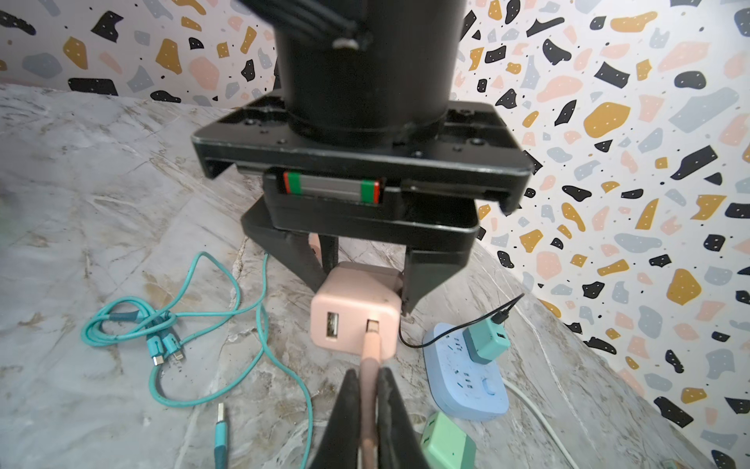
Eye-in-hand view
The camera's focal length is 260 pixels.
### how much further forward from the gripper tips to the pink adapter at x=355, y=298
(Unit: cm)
3.0 cm

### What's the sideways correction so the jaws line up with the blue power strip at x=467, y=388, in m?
Right 0.109 m

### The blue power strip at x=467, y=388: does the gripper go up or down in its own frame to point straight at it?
Down

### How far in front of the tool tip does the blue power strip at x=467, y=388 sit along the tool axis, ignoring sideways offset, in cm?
13.3 cm

